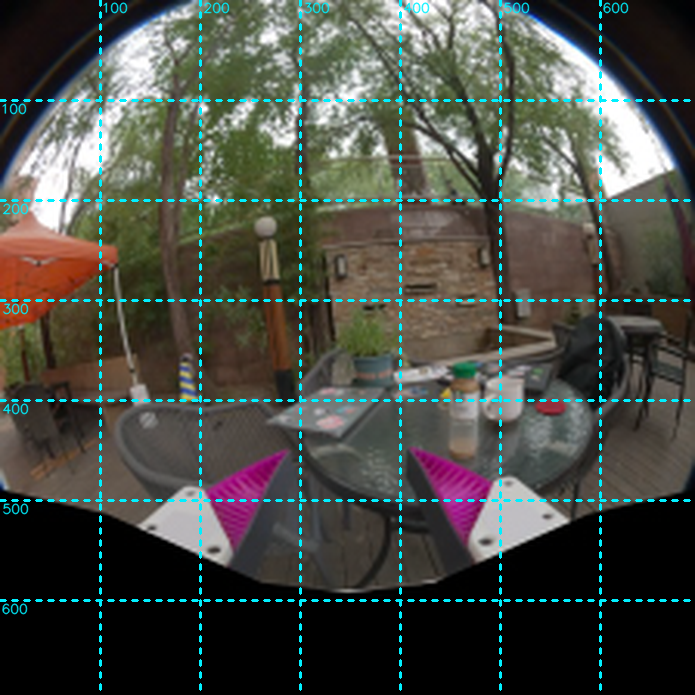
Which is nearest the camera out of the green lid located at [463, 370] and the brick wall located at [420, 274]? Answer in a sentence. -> Of the green lid located at [463, 370] and the brick wall located at [420, 274], the one in front from the camera's view is the green lid.
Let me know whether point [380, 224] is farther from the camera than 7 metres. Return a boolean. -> false
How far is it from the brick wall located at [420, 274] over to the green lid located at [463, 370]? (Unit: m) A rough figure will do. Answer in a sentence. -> A straight line from the brick wall located at [420, 274] to the green lid located at [463, 370] would be 3.7 metres long.
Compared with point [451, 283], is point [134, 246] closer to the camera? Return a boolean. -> true
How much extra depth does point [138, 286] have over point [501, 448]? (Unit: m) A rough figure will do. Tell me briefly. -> The range offset of point [138, 286] beyond point [501, 448] is 2.2 metres.
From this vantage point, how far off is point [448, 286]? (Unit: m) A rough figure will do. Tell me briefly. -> The distance from the camera to point [448, 286] is 3.9 metres.
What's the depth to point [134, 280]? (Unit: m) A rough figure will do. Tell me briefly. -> From the lens, point [134, 280] is about 2.6 metres away.
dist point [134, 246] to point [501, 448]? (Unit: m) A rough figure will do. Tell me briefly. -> The straight-line distance between point [134, 246] and point [501, 448] is 4.0 metres.
